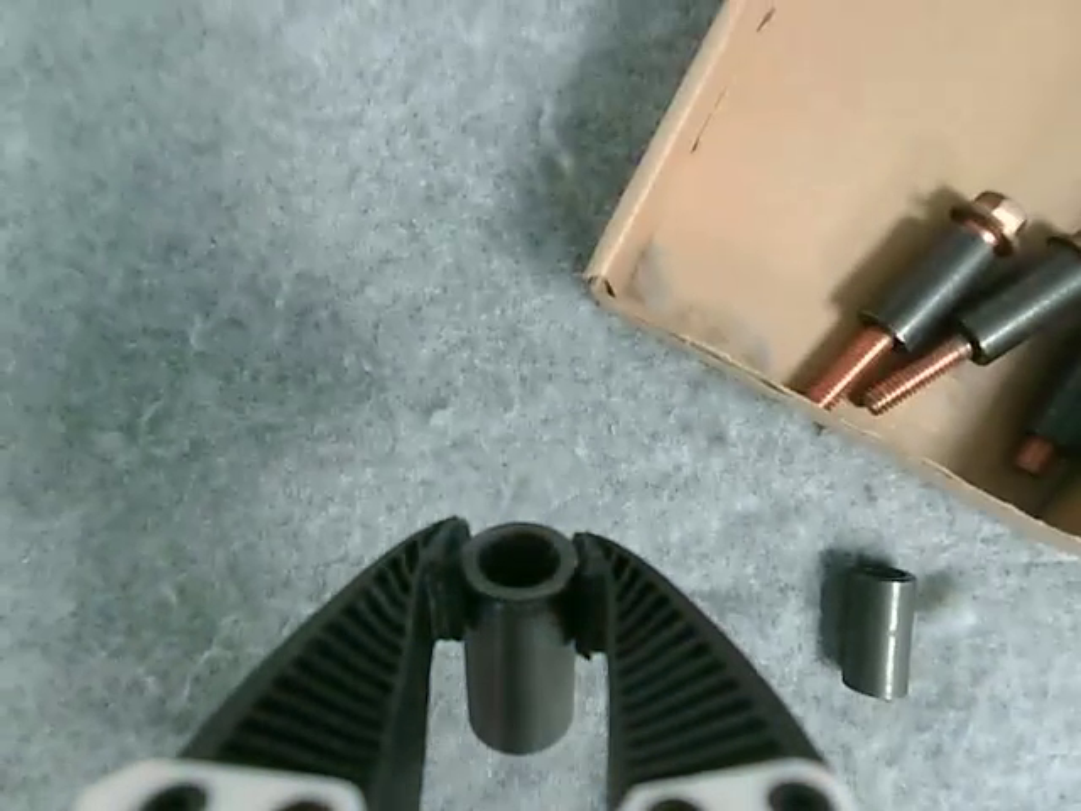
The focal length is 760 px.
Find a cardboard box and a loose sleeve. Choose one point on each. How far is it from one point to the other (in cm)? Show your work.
Cardboard box: pixel (662, 185), depth: about 19.9 cm
Loose sleeve: pixel (879, 629), depth: about 21.4 cm
Offset in the image plane: about 13.5 cm
Depth offset = 21.4 - 19.9 = 1.5 cm
Distance = sqrt(offset in the image plane^2 + depth offset^2) = sqrt(13.5^2 + 1.5^2) = 13.6 cm
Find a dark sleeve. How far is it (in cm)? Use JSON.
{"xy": [517, 659], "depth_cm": 11.2}
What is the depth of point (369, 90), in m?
0.239
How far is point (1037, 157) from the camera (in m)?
0.217
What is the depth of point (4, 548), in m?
0.257
